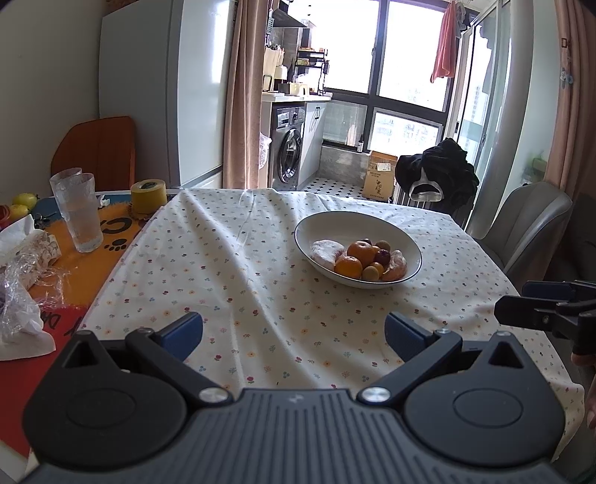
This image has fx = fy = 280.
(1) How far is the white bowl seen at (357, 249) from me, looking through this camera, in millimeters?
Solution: About 408 millimeters.
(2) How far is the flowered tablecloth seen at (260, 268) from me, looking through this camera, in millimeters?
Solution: About 407 millimeters.
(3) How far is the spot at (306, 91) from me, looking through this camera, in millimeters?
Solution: About 1989 millimeters.
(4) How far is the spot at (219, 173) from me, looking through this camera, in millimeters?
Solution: About 1290 millimeters.
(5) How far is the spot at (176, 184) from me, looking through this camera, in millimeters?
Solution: About 1029 millimeters.
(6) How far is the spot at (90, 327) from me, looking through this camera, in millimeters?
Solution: About 260 millimeters.
